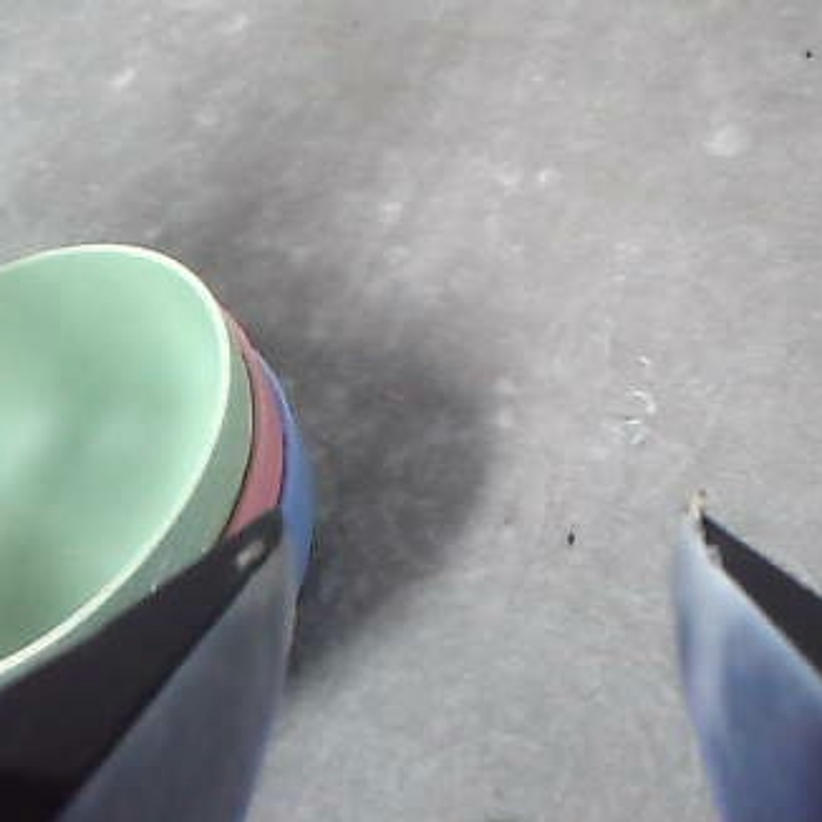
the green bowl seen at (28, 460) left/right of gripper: left
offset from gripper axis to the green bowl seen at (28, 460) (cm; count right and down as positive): -15.9, 11.9
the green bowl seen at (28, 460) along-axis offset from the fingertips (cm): 24.1
